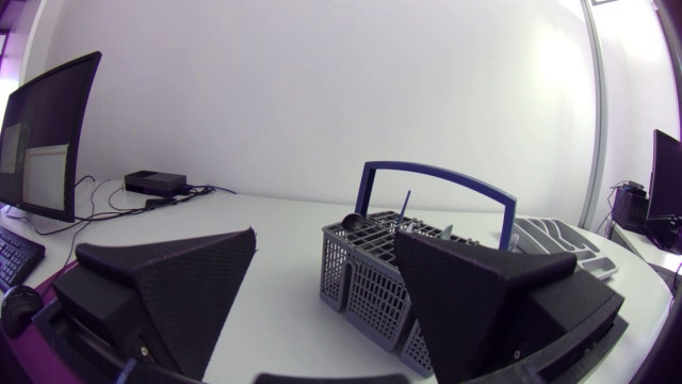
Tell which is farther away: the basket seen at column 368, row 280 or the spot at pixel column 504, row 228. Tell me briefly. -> I think the basket seen at column 368, row 280.
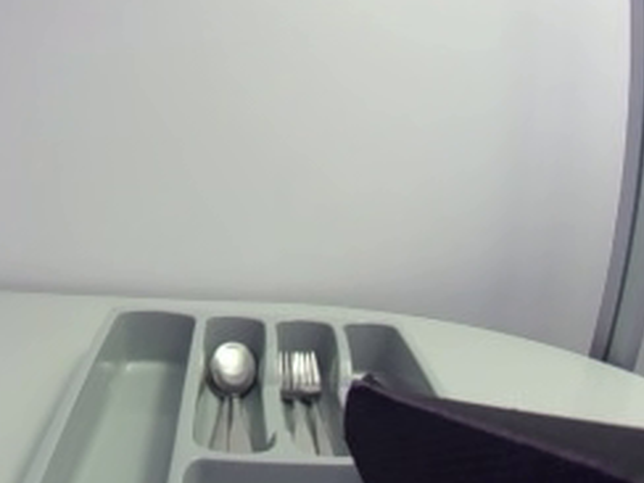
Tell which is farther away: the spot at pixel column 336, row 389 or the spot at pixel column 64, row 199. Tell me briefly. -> I think the spot at pixel column 64, row 199.
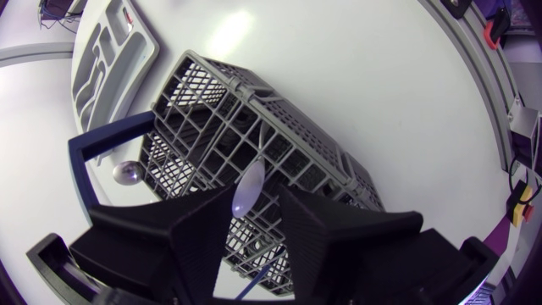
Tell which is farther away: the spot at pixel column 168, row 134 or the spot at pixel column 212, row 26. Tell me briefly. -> I think the spot at pixel column 212, row 26.
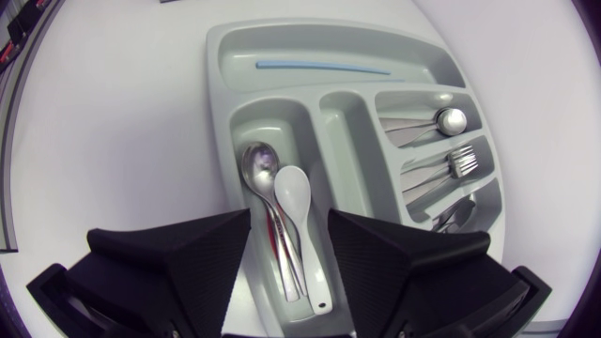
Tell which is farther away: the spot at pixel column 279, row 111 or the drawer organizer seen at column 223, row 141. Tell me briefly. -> I think the spot at pixel column 279, row 111.
